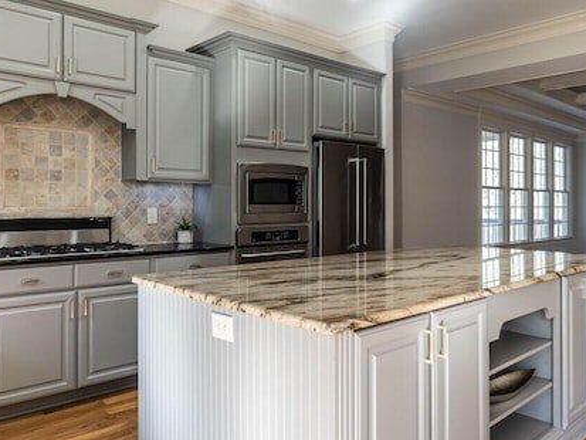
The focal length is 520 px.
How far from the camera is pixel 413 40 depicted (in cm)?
503

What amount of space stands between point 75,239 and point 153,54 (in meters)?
1.36

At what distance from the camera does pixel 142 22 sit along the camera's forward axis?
344 cm

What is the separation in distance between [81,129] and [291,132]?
1.51 m

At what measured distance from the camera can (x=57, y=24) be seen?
10.3 ft

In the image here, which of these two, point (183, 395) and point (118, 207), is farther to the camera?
point (118, 207)

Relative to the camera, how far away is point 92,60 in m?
3.29

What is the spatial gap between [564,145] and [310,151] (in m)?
7.25

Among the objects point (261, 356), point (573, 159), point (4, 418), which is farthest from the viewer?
point (573, 159)

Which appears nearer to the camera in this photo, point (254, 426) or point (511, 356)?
point (254, 426)

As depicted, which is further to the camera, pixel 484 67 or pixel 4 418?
pixel 484 67

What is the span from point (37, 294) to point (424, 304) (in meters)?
2.31

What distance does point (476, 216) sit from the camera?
7183 mm

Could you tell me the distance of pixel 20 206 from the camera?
3.43 meters

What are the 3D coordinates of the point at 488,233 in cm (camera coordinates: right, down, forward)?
(290, 20, 755)

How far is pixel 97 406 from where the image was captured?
3193mm

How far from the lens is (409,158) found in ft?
20.3

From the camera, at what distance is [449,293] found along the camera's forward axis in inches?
68.6

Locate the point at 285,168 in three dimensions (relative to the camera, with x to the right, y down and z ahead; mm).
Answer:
(-50, -406, 4051)

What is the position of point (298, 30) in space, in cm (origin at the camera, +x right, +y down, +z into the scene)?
(6, -174, 469)

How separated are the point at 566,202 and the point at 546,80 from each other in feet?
12.6

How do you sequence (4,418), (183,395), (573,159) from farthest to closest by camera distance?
(573,159) > (4,418) > (183,395)

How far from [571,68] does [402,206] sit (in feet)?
7.57
